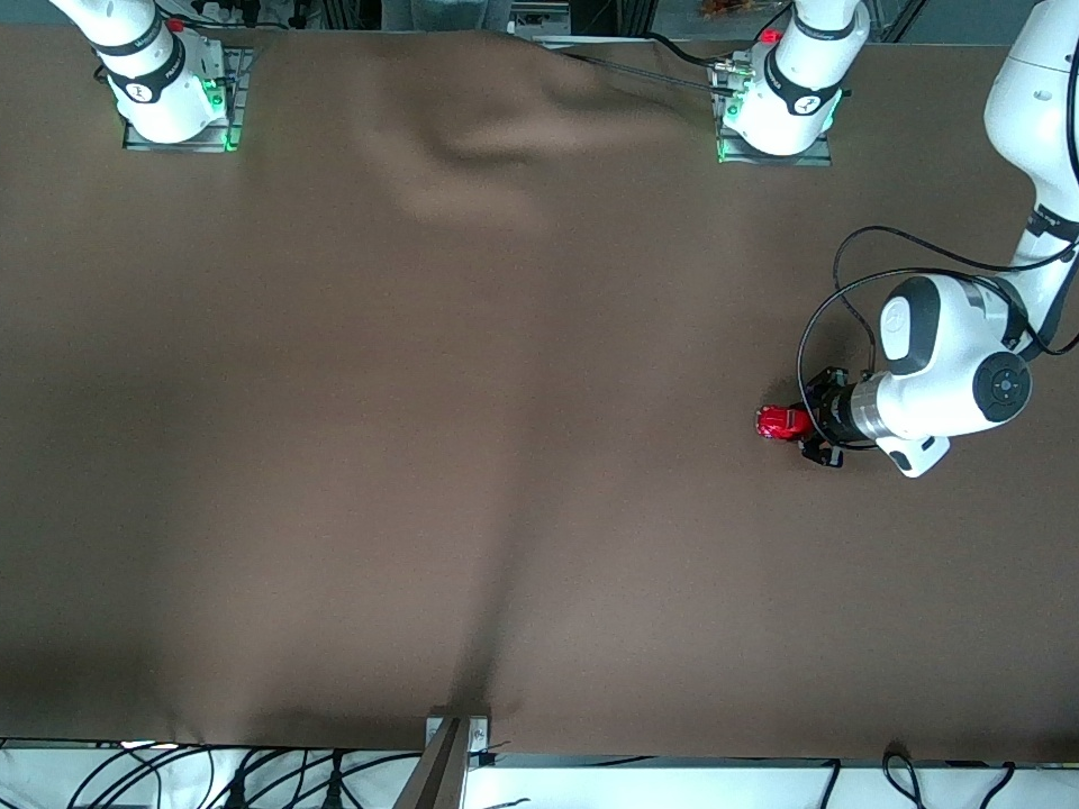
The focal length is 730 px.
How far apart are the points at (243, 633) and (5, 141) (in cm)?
94.5
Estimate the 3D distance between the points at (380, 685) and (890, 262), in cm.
102.0
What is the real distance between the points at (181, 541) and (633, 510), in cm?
64.6
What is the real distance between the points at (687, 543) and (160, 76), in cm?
107.1
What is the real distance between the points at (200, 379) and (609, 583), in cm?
67.7
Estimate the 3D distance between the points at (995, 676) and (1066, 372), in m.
0.485
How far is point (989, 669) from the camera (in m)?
0.988
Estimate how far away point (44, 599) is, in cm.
101.1
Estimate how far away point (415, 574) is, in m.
1.029
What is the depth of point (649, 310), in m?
1.155
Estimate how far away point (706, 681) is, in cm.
98.3
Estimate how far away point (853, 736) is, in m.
0.964
